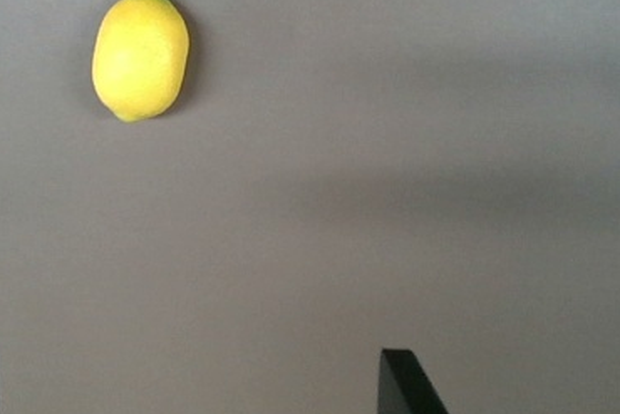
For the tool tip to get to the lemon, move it 46 mm left, 95 mm up and 259 mm forward.
